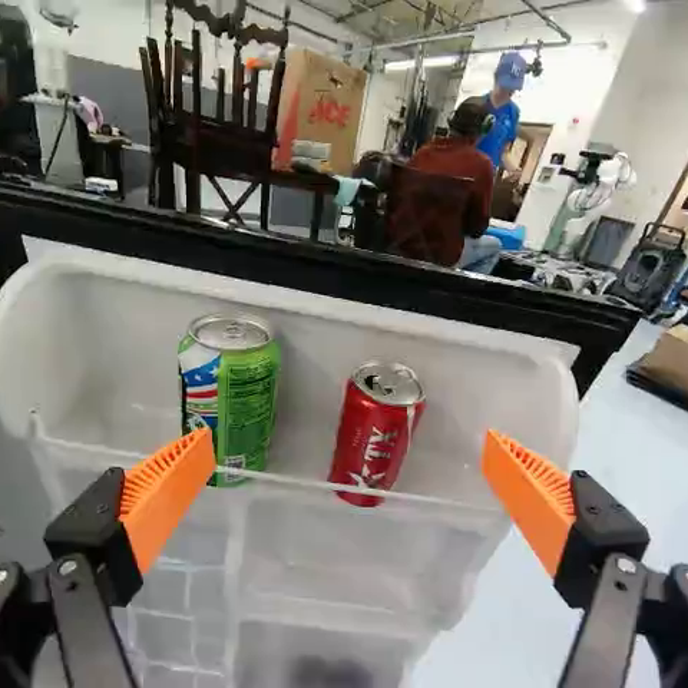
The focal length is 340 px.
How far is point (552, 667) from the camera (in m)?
0.74
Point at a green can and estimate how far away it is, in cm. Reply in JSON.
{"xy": [231, 394], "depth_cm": 20.6}
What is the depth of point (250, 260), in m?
0.23
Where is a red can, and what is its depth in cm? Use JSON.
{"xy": [377, 435], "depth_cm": 22.4}
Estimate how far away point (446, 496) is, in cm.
30.1
